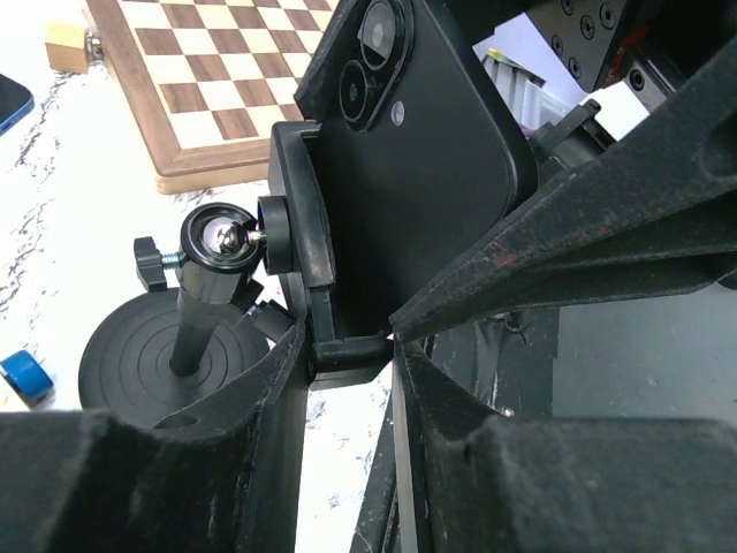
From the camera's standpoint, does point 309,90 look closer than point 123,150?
Yes

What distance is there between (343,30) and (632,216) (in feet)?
0.291

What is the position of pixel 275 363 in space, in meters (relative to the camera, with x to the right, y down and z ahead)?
(-0.022, 0.019, 0.106)

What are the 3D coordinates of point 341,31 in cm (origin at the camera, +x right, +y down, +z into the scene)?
(-0.8, -6.7, 11.9)

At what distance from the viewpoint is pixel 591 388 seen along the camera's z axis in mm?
417

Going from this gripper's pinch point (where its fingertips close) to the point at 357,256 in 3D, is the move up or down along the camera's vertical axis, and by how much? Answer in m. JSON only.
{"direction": "up", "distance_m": 0.027}

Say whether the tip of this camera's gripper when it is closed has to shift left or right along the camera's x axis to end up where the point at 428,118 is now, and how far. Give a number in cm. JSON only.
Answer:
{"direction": "right", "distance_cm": 1.9}

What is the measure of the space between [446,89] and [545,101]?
23.94 inches

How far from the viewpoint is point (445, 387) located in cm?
9.7

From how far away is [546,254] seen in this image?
8.3 cm

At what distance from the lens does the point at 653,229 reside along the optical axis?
0.092 m

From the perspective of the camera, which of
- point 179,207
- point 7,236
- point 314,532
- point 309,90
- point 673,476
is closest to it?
point 673,476

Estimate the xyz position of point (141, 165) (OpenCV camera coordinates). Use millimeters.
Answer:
(-175, -88, 339)

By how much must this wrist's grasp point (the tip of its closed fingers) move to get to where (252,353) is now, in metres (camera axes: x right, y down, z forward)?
(-0.072, 0.028, 0.148)

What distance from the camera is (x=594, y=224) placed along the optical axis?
7.5 centimetres

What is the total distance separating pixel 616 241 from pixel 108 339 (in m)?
0.277

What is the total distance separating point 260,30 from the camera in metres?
0.421

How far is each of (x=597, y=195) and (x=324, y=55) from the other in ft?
0.286

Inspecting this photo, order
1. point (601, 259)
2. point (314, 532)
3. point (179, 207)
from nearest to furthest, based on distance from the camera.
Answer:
1. point (314, 532)
2. point (601, 259)
3. point (179, 207)

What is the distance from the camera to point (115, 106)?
0.354 m

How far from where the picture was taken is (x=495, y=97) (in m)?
0.091

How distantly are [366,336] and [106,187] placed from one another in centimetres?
28.1

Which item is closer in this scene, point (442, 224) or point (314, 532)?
point (314, 532)

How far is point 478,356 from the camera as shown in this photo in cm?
38.5

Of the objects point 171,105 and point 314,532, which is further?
point 171,105

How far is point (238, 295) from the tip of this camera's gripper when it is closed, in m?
0.048
